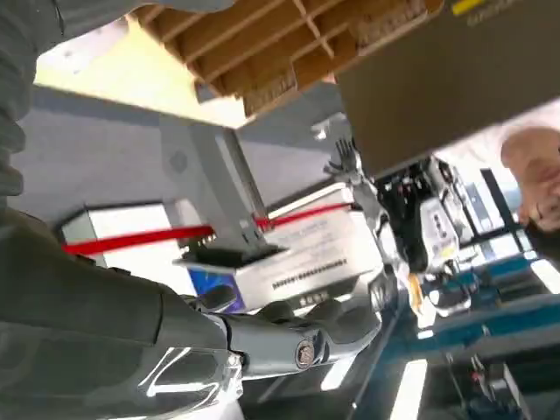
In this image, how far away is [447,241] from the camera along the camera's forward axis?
6.902ft

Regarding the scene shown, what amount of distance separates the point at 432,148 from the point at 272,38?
189 millimetres

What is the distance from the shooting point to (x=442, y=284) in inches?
86.59

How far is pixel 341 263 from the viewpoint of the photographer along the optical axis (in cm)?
789.8

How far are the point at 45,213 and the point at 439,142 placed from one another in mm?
3365

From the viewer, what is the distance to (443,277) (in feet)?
7.17

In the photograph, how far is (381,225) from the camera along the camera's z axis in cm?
204.9

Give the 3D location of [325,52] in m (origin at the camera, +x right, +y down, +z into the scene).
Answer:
(0.041, -0.142, 0.344)

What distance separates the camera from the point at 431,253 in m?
2.06

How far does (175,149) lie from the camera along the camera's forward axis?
1643mm

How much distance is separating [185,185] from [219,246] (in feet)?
1.00

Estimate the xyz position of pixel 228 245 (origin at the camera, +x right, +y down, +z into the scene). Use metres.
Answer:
(-0.212, 0.147, 1.566)

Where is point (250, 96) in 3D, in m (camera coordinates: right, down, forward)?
(-0.027, -0.103, 0.344)

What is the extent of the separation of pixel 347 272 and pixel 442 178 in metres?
5.75

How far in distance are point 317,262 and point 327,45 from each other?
7.90 meters

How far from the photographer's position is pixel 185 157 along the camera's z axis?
1618mm

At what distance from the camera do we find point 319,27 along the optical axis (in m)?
0.32
